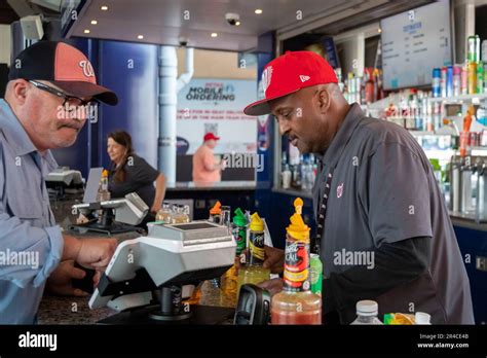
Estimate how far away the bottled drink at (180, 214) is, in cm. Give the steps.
Edges: (180, 204), (180, 223)
Real span ≈ 5.6 cm
Apparent span = 223 - 204 = 19 px
Focal length ≈ 630 px
Depth = focal length · real span / apparent span = 630 · 5.6 / 19 = 185.7 cm
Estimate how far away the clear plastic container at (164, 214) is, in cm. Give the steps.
Edges: (164, 202), (164, 223)
Real span ≈ 6.4 cm
Apparent span = 223 - 202 = 21 px
Depth = focal length · real span / apparent span = 630 · 6.4 / 21 = 192.0 cm
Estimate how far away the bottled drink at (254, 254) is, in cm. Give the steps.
Edges: (254, 212), (254, 284)
Real span ≈ 17.7 cm
Apparent span = 284 - 212 = 72 px
Depth = focal length · real span / apparent span = 630 · 17.7 / 72 = 154.9 cm
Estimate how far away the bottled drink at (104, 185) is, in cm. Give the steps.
Edges: (104, 169), (103, 201)
Real span ≈ 18.8 cm
Apparent span = √((104 - 103)² + (201 - 169)²) = 32 px
Depth = focal length · real span / apparent span = 630 · 18.8 / 32 = 370.1 cm
